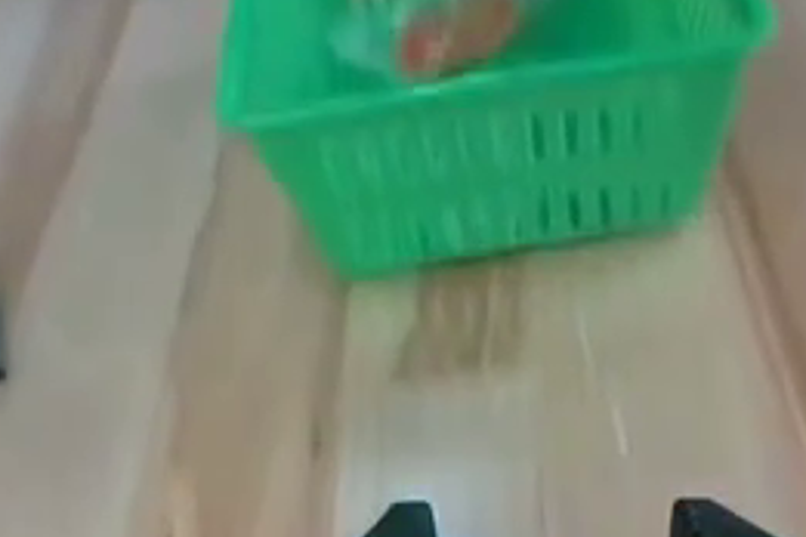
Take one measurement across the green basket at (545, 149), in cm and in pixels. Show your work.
Actual size ≈ 10.8 cm
Opposite edges: (223, 57), (745, 57)
Size in pixels = 745 - 223 = 522 px
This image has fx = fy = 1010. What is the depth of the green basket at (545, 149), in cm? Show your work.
Depth = focal length · actual size / size in pixels = 1010 · 10.8 / 522 = 20.9 cm
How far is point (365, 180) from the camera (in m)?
0.213
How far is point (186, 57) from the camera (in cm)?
32.7
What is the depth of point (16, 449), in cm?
22.3
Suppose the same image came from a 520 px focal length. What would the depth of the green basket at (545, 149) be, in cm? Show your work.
Depth = focal length · actual size / size in pixels = 520 · 10.8 / 522 = 10.8 cm
